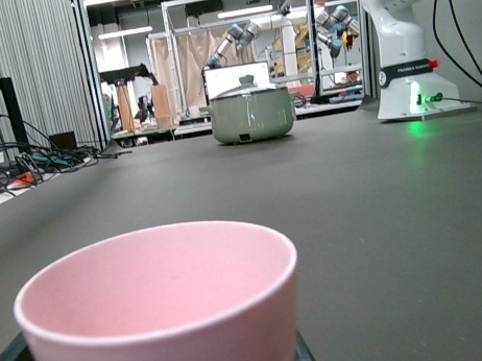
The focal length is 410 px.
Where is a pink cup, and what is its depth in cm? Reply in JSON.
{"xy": [181, 352], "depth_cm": 9.2}
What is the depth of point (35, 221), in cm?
59.1
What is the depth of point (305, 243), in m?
0.330
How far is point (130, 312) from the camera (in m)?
0.157
